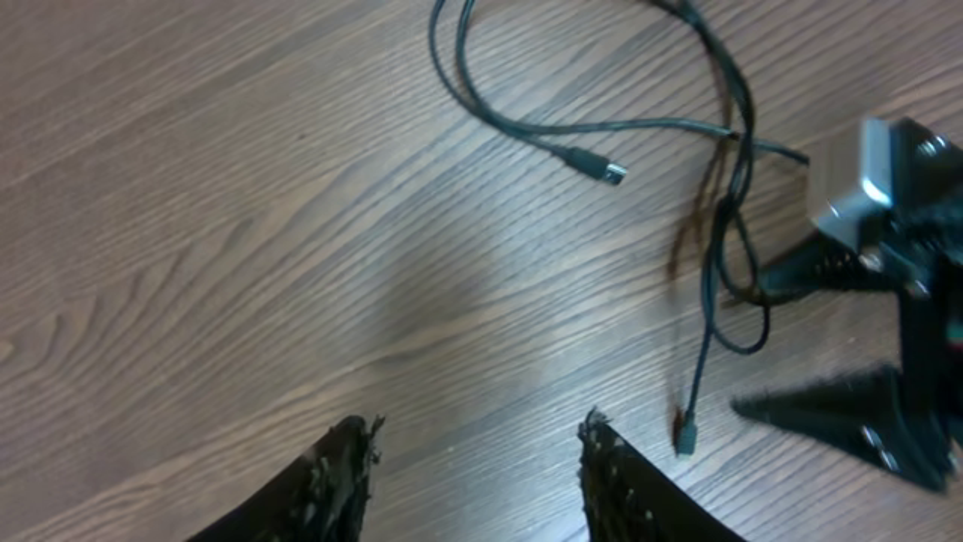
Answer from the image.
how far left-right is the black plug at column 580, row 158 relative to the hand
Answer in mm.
right by 64
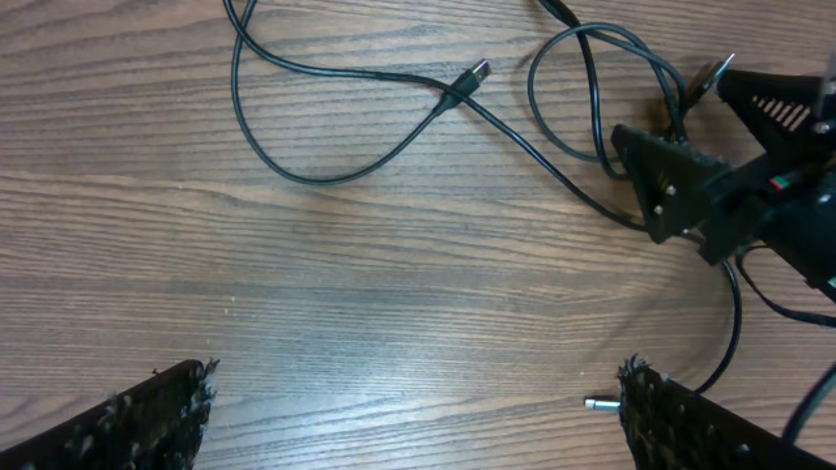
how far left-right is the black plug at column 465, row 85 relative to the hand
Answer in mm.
right by 33
